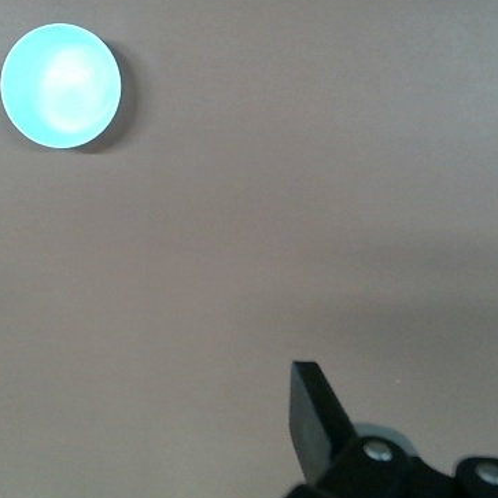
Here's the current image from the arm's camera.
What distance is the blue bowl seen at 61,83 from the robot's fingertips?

~43.7 cm

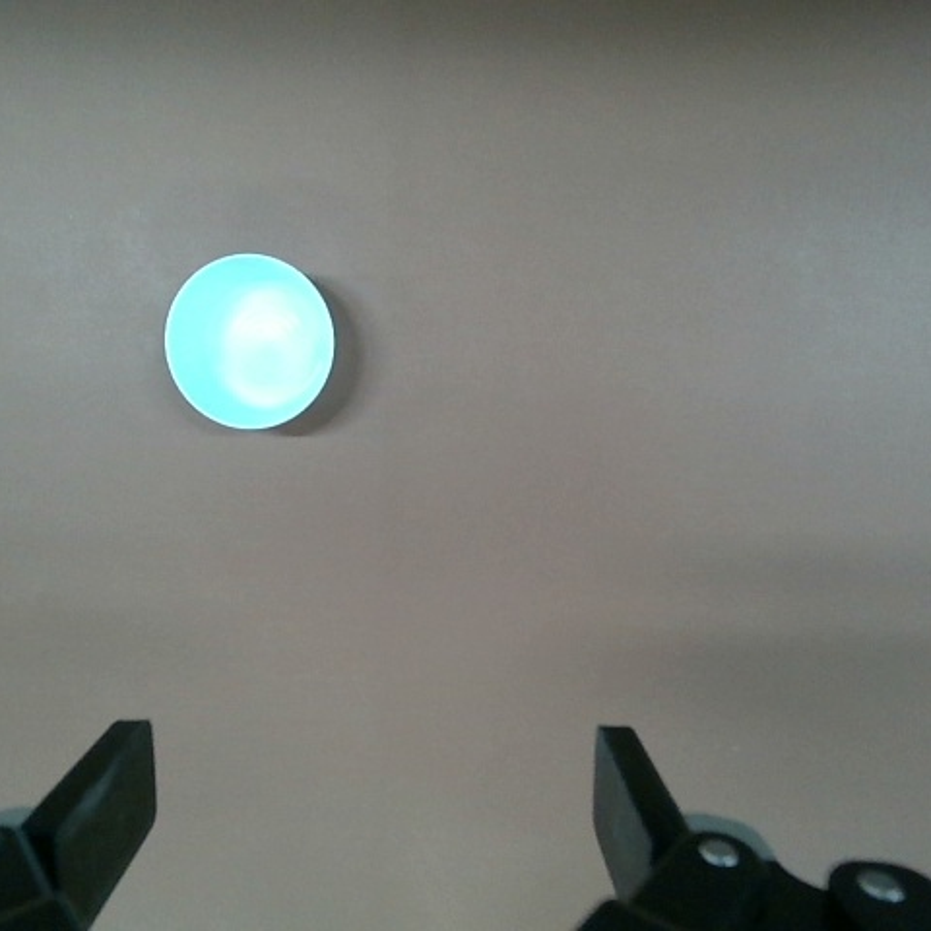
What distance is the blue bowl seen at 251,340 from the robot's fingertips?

~44.1 cm

